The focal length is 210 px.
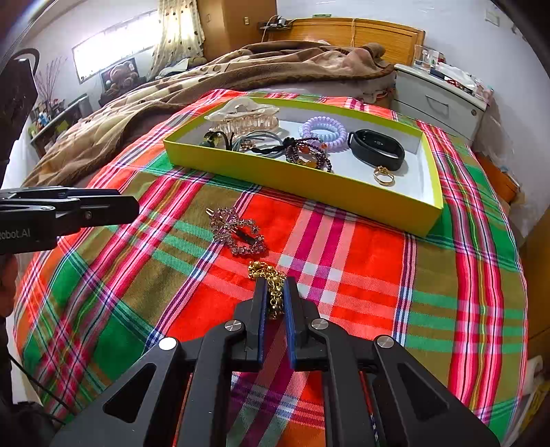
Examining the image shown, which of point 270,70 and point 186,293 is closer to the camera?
point 186,293

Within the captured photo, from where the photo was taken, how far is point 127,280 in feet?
0.43

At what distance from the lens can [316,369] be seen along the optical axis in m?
0.07

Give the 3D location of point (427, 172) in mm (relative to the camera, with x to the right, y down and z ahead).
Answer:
(149, -57, 159)

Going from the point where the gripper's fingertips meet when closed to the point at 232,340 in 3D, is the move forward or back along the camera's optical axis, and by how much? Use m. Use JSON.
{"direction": "back", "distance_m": 0.057}

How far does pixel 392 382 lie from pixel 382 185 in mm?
169

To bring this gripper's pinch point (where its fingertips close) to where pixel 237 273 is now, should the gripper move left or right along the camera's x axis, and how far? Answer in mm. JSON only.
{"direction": "left", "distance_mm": 25}

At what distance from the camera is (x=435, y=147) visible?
0.737ft

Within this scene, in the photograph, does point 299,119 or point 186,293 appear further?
point 299,119

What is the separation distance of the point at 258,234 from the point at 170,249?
69mm

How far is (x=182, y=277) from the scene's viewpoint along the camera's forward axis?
13.3 cm

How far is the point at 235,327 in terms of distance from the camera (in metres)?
0.08

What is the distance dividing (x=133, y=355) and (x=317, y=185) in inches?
6.93

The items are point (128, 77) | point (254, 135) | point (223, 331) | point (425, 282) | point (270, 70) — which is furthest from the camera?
point (128, 77)

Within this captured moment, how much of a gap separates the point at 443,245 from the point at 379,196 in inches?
2.91

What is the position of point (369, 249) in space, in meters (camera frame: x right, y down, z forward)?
(0.066, 0.013, 0.137)

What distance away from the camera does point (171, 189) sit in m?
0.19

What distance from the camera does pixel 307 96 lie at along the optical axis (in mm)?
337

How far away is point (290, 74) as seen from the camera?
50.8 centimetres

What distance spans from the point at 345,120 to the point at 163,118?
44.4 cm

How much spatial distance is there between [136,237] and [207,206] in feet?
0.24

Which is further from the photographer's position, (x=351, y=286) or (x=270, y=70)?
(x=270, y=70)

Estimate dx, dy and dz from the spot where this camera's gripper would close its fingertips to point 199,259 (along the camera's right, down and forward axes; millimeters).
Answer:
(-53, -16, 13)

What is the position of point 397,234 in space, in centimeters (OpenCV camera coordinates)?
(9.4, 0.3, 14.1)

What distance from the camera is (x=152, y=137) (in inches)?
11.43

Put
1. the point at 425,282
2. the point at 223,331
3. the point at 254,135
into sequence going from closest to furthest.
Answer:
the point at 223,331, the point at 425,282, the point at 254,135

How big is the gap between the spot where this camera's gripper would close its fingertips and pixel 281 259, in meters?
0.02
